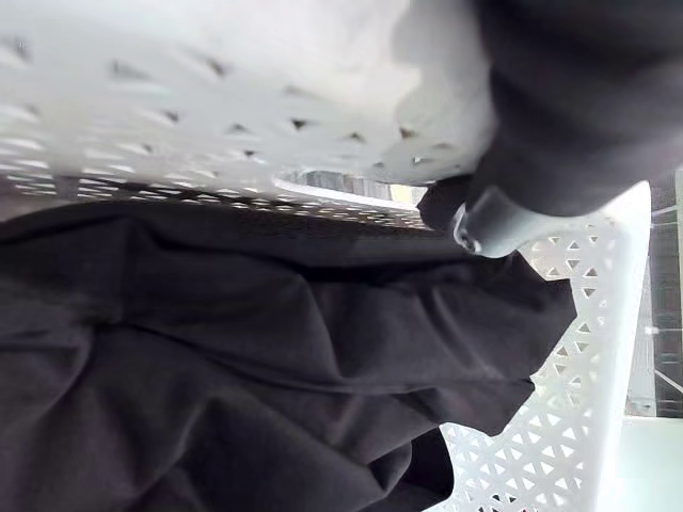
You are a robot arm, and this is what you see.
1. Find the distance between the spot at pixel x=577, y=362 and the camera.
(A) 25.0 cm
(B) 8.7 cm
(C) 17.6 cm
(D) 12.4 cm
C
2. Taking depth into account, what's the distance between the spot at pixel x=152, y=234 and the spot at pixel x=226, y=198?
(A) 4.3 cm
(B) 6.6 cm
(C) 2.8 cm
C
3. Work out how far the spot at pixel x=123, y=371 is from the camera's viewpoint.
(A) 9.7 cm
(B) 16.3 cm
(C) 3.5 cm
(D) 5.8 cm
A
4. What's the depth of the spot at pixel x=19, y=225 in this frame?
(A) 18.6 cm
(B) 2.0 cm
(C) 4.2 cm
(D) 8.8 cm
D
